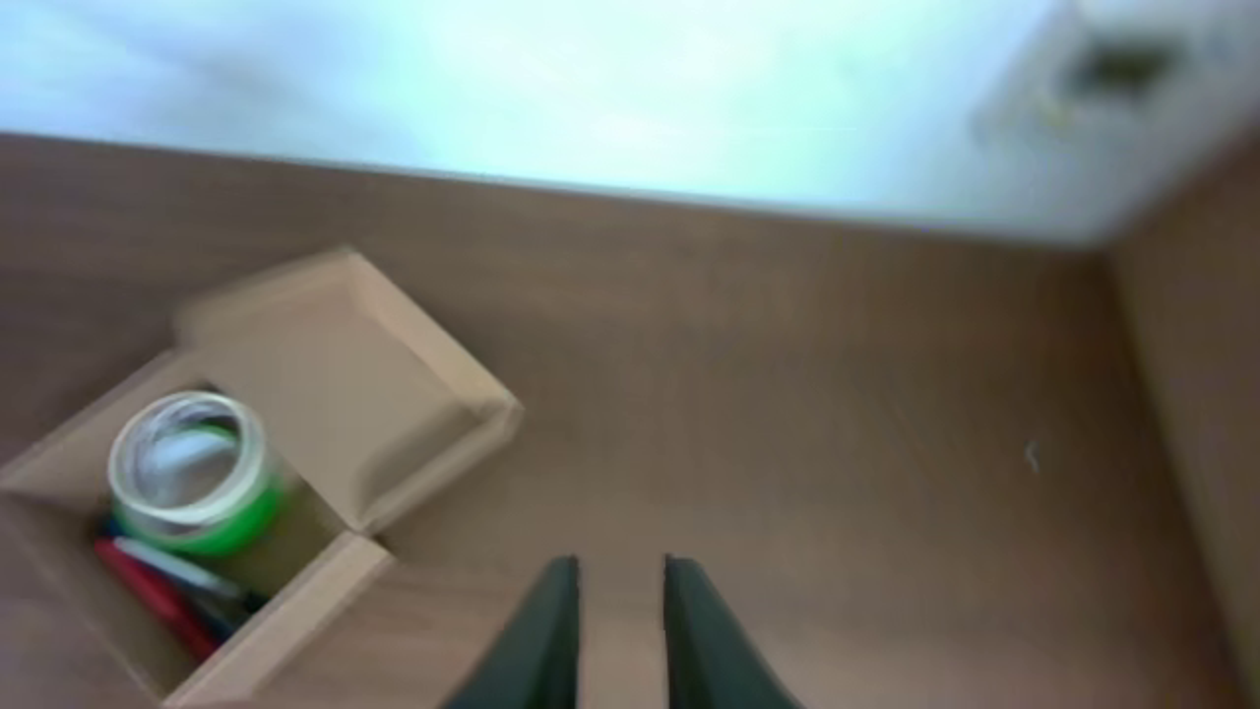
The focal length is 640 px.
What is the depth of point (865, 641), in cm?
49.8
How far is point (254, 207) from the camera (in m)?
0.608
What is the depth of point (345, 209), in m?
0.616
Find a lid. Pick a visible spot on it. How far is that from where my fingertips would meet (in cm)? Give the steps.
Where the fingertips would meet: at (622, 587), depth: about 9.5 cm
Lid: at (369, 394), depth: about 54.3 cm
Ahead = object depth - fingertip depth = 54.3 - 9.5 = 44.8 cm
Right of the fingertips: about -21.7 cm
Down from the fingertips: about 0.1 cm
Straight-line distance = sqrt(ahead^2 + right^2 + down^2) = sqrt(44.8^2 + (-21.7)^2 + 0.1^2) = 49.8 cm
